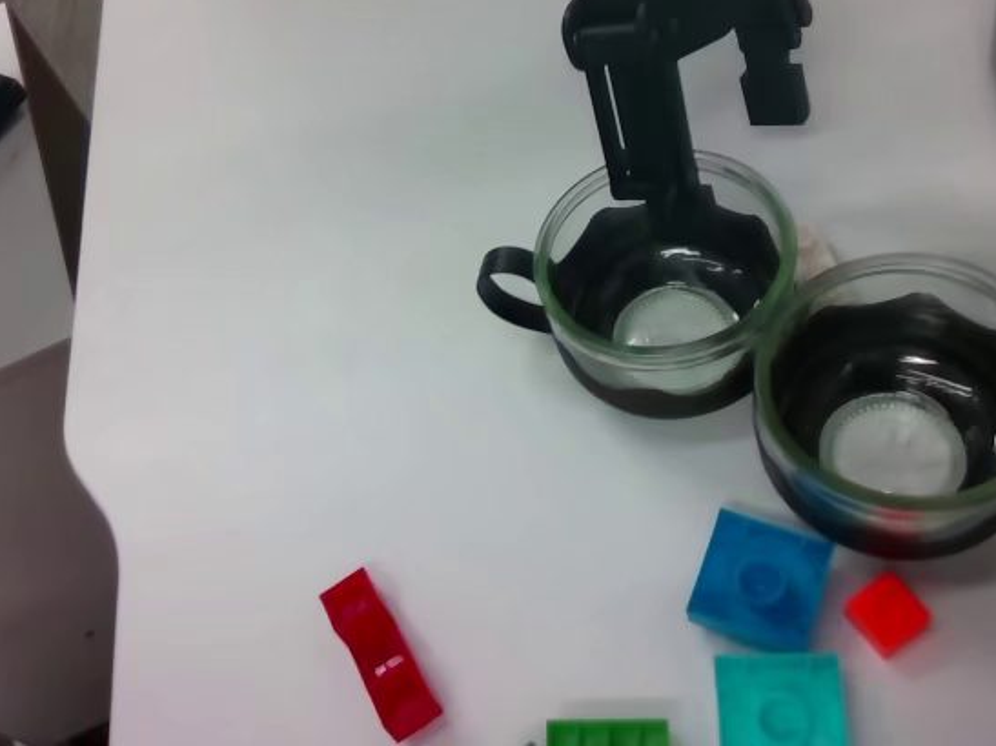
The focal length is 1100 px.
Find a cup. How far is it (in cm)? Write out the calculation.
Location: (656, 308)
Endpoints: (574, 376), (745, 168)
Span in the image = √((745 − 574)² + (376 − 168)²) = 269 px
Physical span ≈ 8.1 cm
Depth = focal length × physical span / span in the image = 1100 × 8.1 / 269 = 33.1 cm
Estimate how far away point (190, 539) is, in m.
0.356
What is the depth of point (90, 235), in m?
0.442
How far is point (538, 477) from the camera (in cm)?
34.0
